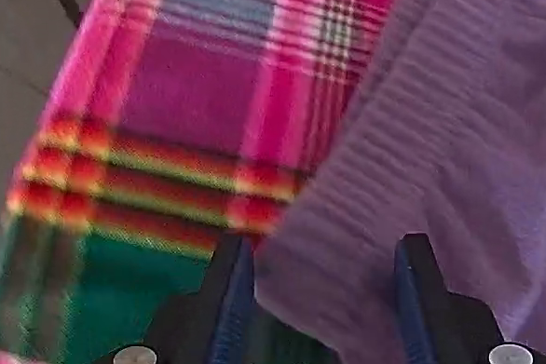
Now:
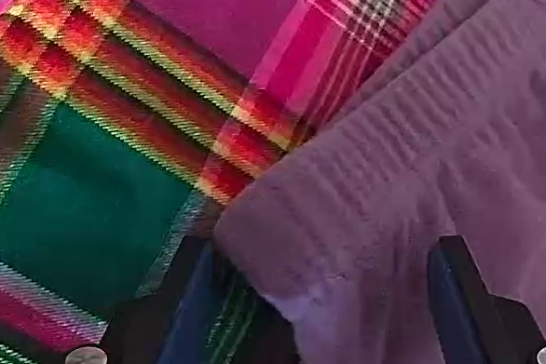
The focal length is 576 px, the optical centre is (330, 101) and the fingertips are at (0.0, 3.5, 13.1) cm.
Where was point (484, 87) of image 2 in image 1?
[457, 76]
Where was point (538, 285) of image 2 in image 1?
out of view
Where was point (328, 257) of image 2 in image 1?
[346, 288]
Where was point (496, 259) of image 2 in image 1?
[511, 235]
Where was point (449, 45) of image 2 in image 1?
[410, 51]
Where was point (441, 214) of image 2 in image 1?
[448, 214]
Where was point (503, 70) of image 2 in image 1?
[472, 52]
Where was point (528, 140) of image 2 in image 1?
[519, 108]
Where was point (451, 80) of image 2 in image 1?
[422, 83]
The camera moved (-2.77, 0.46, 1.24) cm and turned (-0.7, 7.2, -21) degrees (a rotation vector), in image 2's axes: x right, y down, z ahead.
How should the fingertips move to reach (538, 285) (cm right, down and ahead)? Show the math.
Match in image 1: out of view, so can't triangulate
Depth ≈ 15.5 cm
Right of the camera ≈ 6.1 cm
Down from the camera ≈ 5.4 cm
From the fingertips = (right, down, depth) − fingertips = (6.1, 5.4, 15.5) − (0.0, 3.5, 13.1) = (6.1, 1.9, 2.4) cm
Would closing now pinch that exact spot? no
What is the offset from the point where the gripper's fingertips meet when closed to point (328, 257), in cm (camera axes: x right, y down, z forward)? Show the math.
Match in image 1: (346, 288)
Lens distortion: small
Corrected for the turn = (346, 288) rotated by (0.7, -7.2, 21) degrees = (208, 263)
Parallax in x = 208 − 328 = -120 px
Pixels from centre = 208 − 330 = -122 px
Depth = (focal length × move right − pixels from centre × move ahead) / parallax = (576 × (-2.77) − (-122) × 1.24) / (-120) = (-1595.52 − (-151.28)) / (-120) = -1444.24 / (-120) = 12.0 cm
Right of the camera = (x − centre x) × depth / focal length = (328 − 330) × 12.0 / 576 = 0.0 cm
Down from the camera = (y − centre y) × depth / focal length = (257 − 101) × 12.0 / 576 = 3.2 cm
From the fingertips = (right, down, depth) − fingertips = (0.0, 3.2, 12.0) − (0.0, 3.5, 13.1) = (0.0, -0.3, -1.1) cm
Would closing now pinch that exact spot? yes
